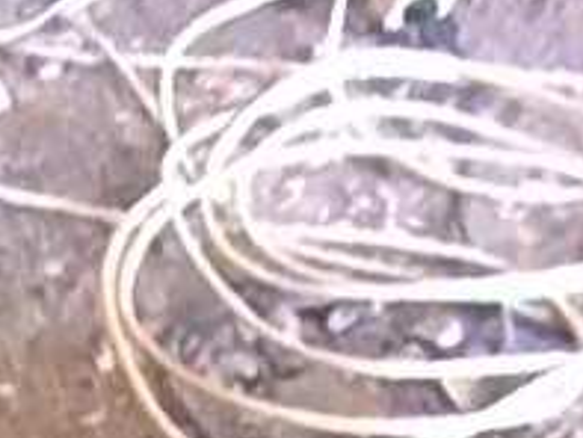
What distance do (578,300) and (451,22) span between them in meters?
0.535

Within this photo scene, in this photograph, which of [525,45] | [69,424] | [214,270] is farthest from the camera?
[525,45]

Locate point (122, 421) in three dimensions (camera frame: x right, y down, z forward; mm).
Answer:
(-103, 125, 1076)

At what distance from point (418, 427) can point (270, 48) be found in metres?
0.660

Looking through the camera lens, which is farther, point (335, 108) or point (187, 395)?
point (335, 108)

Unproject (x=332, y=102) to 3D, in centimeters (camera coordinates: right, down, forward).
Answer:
(3.3, -9.5, 144.6)

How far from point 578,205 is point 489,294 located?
0.174 m

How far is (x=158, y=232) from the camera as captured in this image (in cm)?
124.3

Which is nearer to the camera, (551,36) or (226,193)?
(226,193)

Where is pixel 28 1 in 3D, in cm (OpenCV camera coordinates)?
(-27.2, -22.6, 180.7)

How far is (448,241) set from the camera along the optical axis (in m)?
1.307

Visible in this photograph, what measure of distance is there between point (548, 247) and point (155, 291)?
0.954 ft

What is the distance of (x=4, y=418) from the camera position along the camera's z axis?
1.053 metres

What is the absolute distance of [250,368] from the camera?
1147mm

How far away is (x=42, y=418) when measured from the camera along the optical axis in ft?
3.485

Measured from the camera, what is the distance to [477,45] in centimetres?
166.7

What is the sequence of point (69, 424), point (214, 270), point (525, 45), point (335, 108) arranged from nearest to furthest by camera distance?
1. point (69, 424)
2. point (214, 270)
3. point (335, 108)
4. point (525, 45)

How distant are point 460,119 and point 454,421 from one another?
0.457 meters

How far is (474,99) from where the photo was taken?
1.522 metres

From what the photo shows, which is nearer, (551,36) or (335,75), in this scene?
(335,75)

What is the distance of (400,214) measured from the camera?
1.342m

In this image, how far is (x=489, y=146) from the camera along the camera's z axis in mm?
1420

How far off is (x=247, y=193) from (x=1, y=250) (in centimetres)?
19.0
